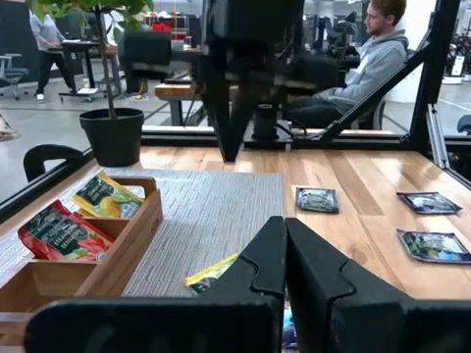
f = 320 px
1. Is the red packet at [65, 235] positioned to the left or right of the gripper in this frame? Reply in plain English.
From the hand's current position, the red packet at [65, 235] is to the left.
2. Is the wooden tray at [131, 243] positioned to the left or right of the gripper in this frame? Reply in plain English.
From the hand's current position, the wooden tray at [131, 243] is to the left.
3. I need the approach-axis distance from the fingertips to the red packet at [65, 235]. Reply in plain English.
Depth-wise, along the approach, the red packet at [65, 235] lies in front of the fingers by 0.18 m.
4. Along the approach axis only, how far from the fingertips to the wooden tray at [131, 243]? Reply in plain English.
Looking down the gripper's axis, the fingertips are behind the wooden tray at [131, 243] by 0.20 m.
5. Up-down offset from the TCP line to the red packet at [65, 235], per the wrist camera? Reply in plain English.
In the tool frame, the up-or-down offset from the tool line to the red packet at [65, 235] is 0.11 m down.
